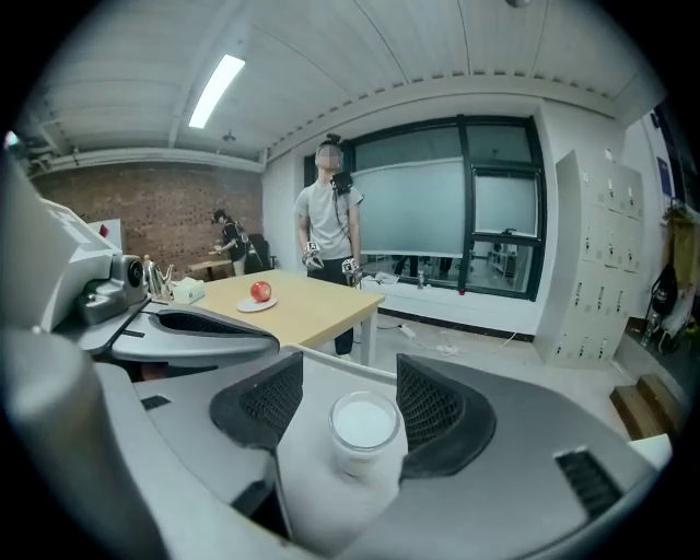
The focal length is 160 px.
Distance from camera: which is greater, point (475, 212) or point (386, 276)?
Point (386, 276)

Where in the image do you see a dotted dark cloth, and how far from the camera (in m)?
Not found

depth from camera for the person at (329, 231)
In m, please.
1.11 m

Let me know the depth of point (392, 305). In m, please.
1.99 m

